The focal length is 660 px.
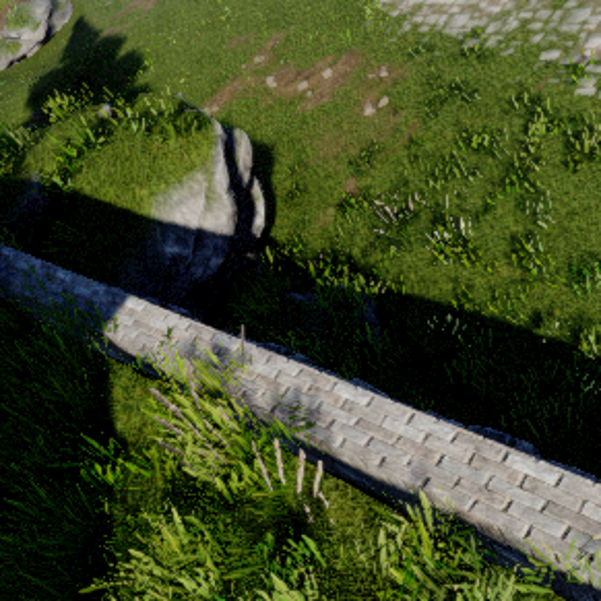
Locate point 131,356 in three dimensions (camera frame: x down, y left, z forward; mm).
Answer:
(643, 1849, 7226)

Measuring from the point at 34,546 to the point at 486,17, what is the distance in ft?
49.2

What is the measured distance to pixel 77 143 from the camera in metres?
12.4

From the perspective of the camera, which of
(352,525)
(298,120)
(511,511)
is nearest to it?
(511,511)

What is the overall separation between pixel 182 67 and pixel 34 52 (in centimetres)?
1026

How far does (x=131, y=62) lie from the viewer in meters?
22.9

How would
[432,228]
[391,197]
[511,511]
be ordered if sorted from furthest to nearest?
[391,197], [432,228], [511,511]

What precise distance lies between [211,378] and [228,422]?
1.69 feet

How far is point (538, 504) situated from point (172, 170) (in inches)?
363

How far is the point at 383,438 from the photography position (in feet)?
15.3

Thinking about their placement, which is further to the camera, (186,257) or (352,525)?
(186,257)

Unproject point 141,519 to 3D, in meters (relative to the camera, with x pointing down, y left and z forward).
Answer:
(1.80, 1.31, 5.17)

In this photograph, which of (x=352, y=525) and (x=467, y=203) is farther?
(x=467, y=203)

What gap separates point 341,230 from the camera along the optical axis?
14049mm

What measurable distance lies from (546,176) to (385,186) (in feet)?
10.4

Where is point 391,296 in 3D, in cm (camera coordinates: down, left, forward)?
(1, -161, 1202)

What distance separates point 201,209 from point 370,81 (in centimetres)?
709

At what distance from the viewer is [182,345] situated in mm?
6286

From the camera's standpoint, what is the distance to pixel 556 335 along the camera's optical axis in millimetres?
10255

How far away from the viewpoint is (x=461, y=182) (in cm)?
1331

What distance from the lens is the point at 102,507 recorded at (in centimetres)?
540

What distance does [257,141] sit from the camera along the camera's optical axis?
17.5 metres

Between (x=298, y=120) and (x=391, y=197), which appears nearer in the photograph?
(x=391, y=197)
